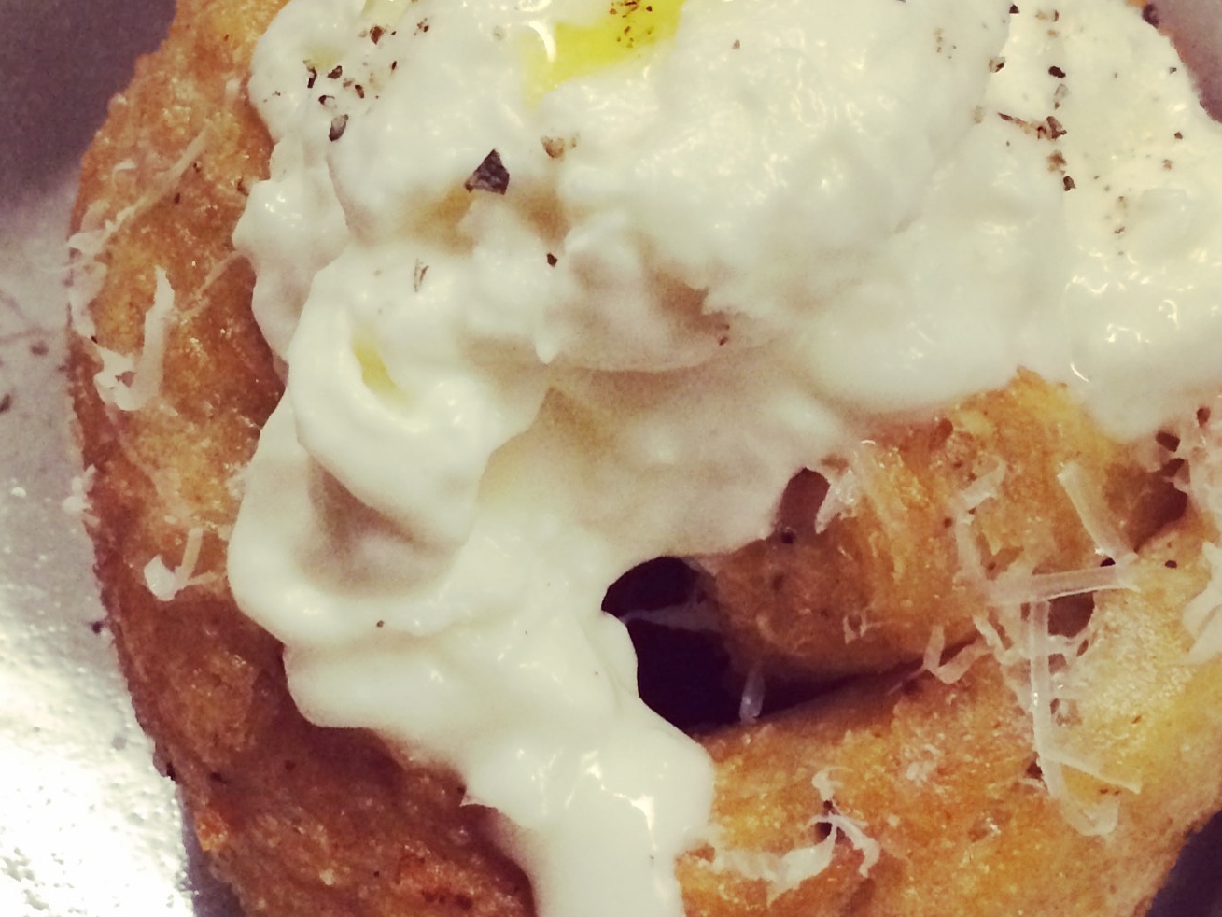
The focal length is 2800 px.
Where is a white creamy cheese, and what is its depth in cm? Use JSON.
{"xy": [675, 247], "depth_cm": 18.8}
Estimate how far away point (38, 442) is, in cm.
27.4
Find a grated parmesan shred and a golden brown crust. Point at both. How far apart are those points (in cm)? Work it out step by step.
Grated parmesan shred: pixel (806, 853), depth ~ 20.5 cm
Golden brown crust: pixel (833, 780), depth ~ 20.8 cm
Difference in the image plane ~ 0.6 cm
Depth difference = 20.8 - 20.5 = 0.3 cm
Straight-line distance = sqrt(difference in the image plane**2 + depth difference**2) = sqrt(0.6**2 + 0.3**2) = 0.7 cm
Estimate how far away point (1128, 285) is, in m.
0.210
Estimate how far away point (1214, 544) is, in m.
0.213
